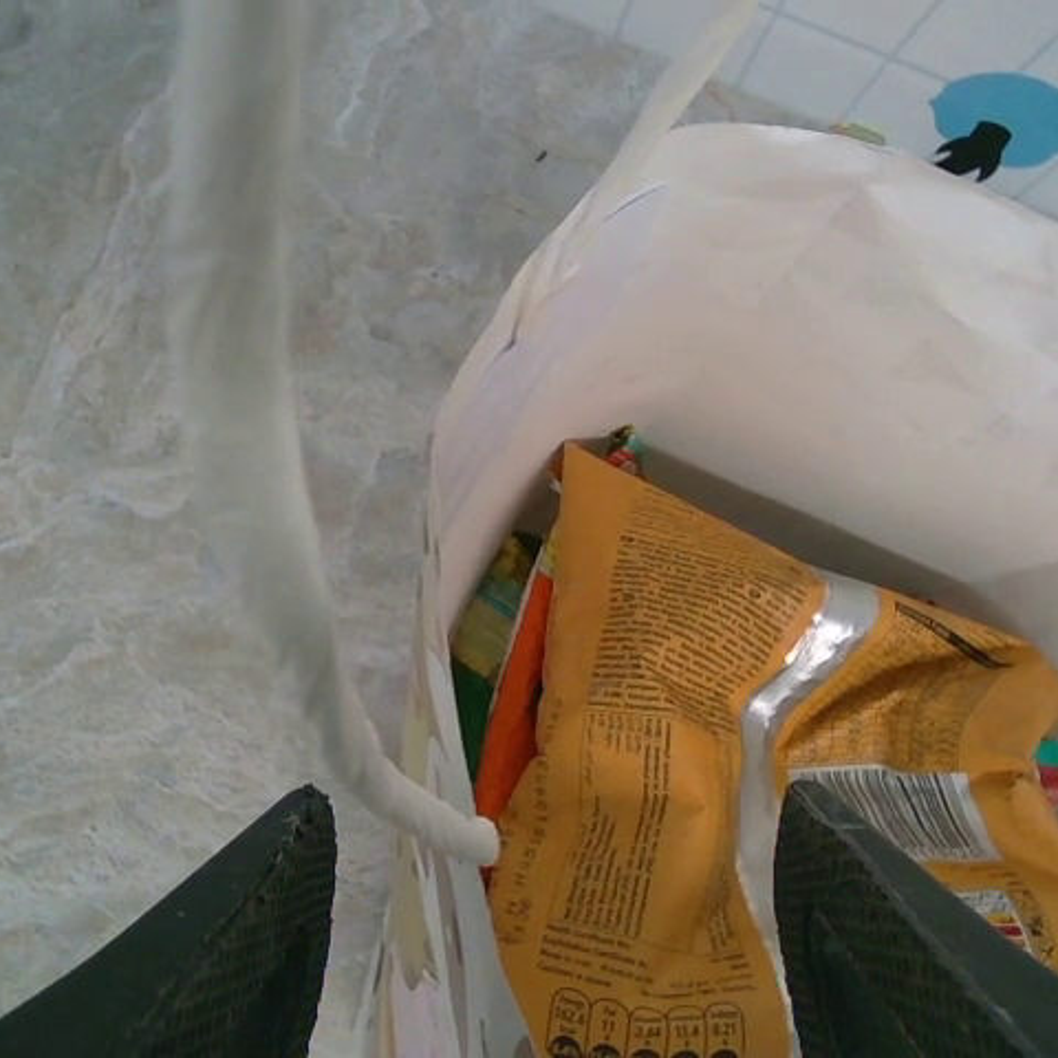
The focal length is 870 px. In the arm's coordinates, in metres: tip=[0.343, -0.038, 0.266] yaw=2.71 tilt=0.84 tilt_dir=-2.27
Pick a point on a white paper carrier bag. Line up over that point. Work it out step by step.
White paper carrier bag: at (818, 318)
Where the gripper would land: (368, 823)
Offset right in the image ≈ 0.068 m
Offset up in the image ≈ 0.098 m
Image right, in the arm's axes = (cos(yaw), sin(yaw)) = (cos(2.71), sin(2.71)) = (-0.908, 0.418)
Image up, in the arm's axes = (-sin(yaw), cos(yaw)) = (-0.418, -0.908)
Move = offset right * image right + offset up * image up = 0.068 * (-0.908, 0.418) + 0.098 * (-0.418, -0.908) = (-0.103, -0.061) m
Target = tip + move = (0.343, -0.038) + (-0.103, -0.061) = (0.240, -0.099) m
Length of the move = sqrt((-0.103)^2 + (-0.061)^2) = 0.120 m
Already lined up (within 0.02 m)? 0.120 >= 0.02, so no
